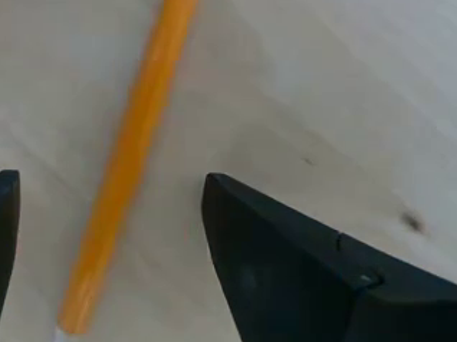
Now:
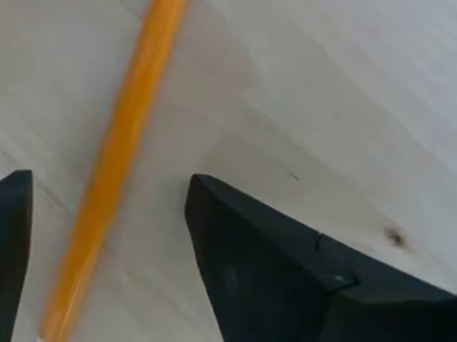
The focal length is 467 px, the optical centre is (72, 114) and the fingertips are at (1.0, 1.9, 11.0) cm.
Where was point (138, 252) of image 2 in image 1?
[156, 240]
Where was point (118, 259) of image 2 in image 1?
[136, 247]
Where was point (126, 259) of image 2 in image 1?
[143, 248]
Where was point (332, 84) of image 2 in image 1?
[346, 70]
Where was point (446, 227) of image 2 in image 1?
out of view
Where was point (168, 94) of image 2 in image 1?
[184, 83]
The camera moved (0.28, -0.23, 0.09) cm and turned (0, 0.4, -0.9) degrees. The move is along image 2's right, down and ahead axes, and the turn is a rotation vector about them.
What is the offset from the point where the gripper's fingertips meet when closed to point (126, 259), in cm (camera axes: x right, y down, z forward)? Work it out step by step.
Same point in image 1: (143, 248)
Lens distortion: small
With the camera's turn undone = (143, 248) rotated by (0, -0.4, 0.9) degrees = (138, 249)
Parallax in x = 138 - 126 = 12 px
Pixels from centre = 138 - 72 = 66 px
Depth = (focal length * move right - pixels from centre * move ahead) / parallax = (467 * 0.28 - 66 * 0.09) / 12 = (130.76 - 5.94) / 12 = 124.82 / 12 = 10.4 cm
Right of the camera = (x - centre x) * depth / focal length = (126 - 72) * 10.4 / 467 = 1.2 cm
Down from the camera = (y - centre y) * depth / focal length = (259 - 114) * 10.4 / 467 = 3.2 cm
Offset = (right, down, depth) - fingertips = (1.2, 3.2, 10.4) - (1.0, 1.9, 11.0) = (0.2, 1.3, -0.6) cm
Between the fingers? maybe
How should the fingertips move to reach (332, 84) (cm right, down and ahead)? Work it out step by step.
Same point in image 1: (346, 70)
Lens distortion: small, but the shift is too small to rely on once the turn is undone
Depth by eye ~ 10.2 cm
Right of the camera = (x - centre x) * depth / focal length = (332 - 72) * 10.2 / 467 = 5.7 cm
Down from the camera = (y - centre y) * depth / focal length = (84 - 114) * 10.2 / 467 = -0.7 cm
Offset = (right, down, depth) - fingertips = (5.7, -0.7, 10.2) - (1.0, 1.9, 11.0) = (4.7, -2.6, -0.8) cm
Between the fingers? no
